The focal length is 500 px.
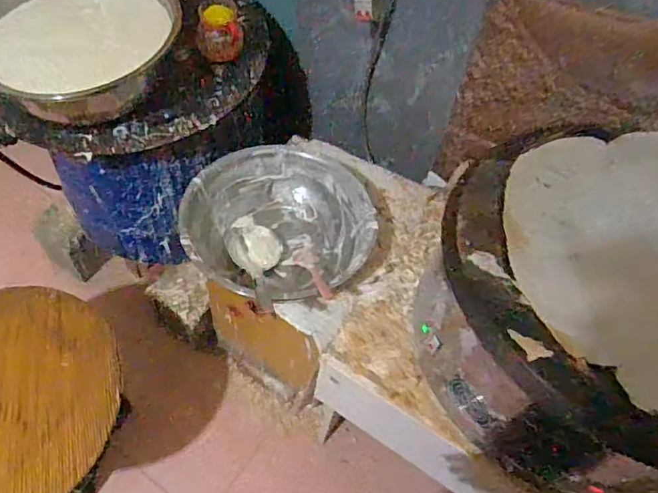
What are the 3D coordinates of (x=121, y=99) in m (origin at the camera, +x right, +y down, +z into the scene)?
(-0.399, -0.280, 0.928)

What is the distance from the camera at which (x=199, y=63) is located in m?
0.980

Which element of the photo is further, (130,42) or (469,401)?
(130,42)

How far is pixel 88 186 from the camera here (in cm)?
114.5

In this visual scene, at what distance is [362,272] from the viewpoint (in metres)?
1.049

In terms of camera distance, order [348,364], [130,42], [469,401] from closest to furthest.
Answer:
[469,401] → [348,364] → [130,42]

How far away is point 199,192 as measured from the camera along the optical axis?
101.0cm

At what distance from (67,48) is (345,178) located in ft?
2.044

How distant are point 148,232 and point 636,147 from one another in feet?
3.349

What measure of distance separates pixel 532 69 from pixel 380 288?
49.8 centimetres

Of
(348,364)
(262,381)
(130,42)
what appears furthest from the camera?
(262,381)

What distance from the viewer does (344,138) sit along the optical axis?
1407 mm

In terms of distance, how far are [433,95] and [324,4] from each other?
332 mm

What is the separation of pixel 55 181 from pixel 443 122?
1.040 metres

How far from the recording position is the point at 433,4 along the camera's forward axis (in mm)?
1081

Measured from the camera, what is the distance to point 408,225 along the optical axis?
1134mm

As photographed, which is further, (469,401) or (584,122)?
(584,122)

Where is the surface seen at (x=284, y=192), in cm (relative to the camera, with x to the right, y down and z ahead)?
(-10.6, -11.9, 112.3)

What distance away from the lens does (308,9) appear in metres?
1.228

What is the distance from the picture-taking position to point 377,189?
3.814 ft

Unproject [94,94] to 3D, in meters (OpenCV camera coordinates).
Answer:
(-0.446, -0.287, 0.912)

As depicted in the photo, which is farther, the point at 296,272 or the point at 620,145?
the point at 296,272

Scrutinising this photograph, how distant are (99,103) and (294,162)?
410 millimetres
